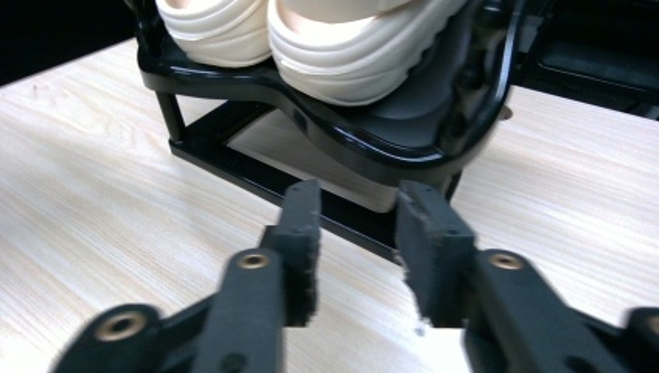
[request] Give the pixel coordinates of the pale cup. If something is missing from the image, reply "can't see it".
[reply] can't see it
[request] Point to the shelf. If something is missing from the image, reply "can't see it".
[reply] (404, 132)
